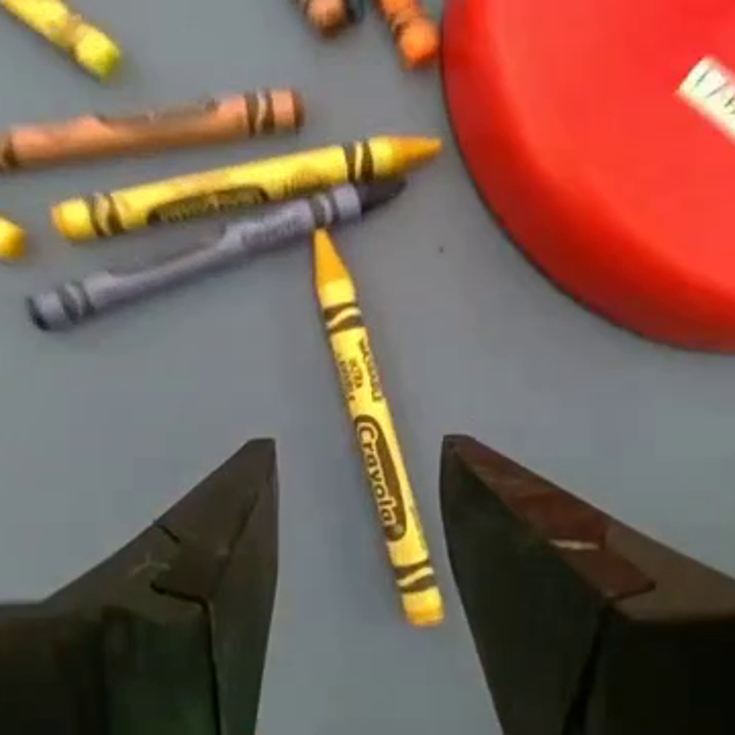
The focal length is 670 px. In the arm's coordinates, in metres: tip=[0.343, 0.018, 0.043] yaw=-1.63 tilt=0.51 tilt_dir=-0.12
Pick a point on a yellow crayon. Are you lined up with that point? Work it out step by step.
Yellow crayon: at (333, 286)
Where the gripper would land: (336, 474)
Offset right in the image ~ -0.001 m
Offset up in the image ~ 0.042 m
Image right, in the arm's axes = (cos(yaw), sin(yaw)) = (cos(-1.63), sin(-1.63)) = (-0.059, -0.998)
Image up, in the arm's axes = (-sin(yaw), cos(yaw)) = (0.998, -0.059)
Move = offset right * image right + offset up * image up = -0.001 * (-0.059, -0.998) + 0.042 * (0.998, -0.059) = (0.042, -0.001) m
Goal = tip + move = (0.343, 0.018) + (0.042, -0.001) = (0.385, 0.017) m
Distance to move = sqrt(0.042**2 + (-0.001)**2) = 0.042 m
Lined up (within 0.02 m)? 0.042 >= 0.02, so no
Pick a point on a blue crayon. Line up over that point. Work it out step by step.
Blue crayon: at (62, 307)
Where the gripper would land: (336, 474)
Offset right in the image ~ -0.062 m
Offset up in the image ~ 0.037 m
Image right, in the arm's axes = (cos(yaw), sin(yaw)) = (cos(-1.63), sin(-1.63)) = (-0.059, -0.998)
Image up, in the arm's axes = (-sin(yaw), cos(yaw)) = (0.998, -0.059)
Move = offset right * image right + offset up * image up = -0.062 * (-0.059, -0.998) + 0.037 * (0.998, -0.059) = (0.041, 0.060) m
Goal = tip + move = (0.343, 0.018) + (0.041, 0.060) = (0.384, 0.078) m
Distance to move = sqrt(0.041**2 + 0.060**2) = 0.073 m
Lined up before the move (within 0.02 m)? 0.073 >= 0.02, so no
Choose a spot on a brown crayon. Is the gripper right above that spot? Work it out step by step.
Brown crayon: at (221, 119)
Where the gripper would land: (336, 474)
Offset right in the image ~ -0.027 m
Offset up in the image ~ 0.082 m
Image right, in the arm's axes = (cos(yaw), sin(yaw)) = (cos(-1.63), sin(-1.63)) = (-0.059, -0.998)
Image up, in the arm's axes = (-sin(yaw), cos(yaw)) = (0.998, -0.059)
Move = offset right * image right + offset up * image up = -0.027 * (-0.059, -0.998) + 0.082 * (0.998, -0.059) = (0.083, 0.022) m
Goal = tip + move = (0.343, 0.018) + (0.083, 0.022) = (0.426, 0.040) m
Distance to move = sqrt(0.083**2 + 0.022**2) = 0.086 m
Lined up (within 0.02 m)? 0.086 >= 0.02, so no
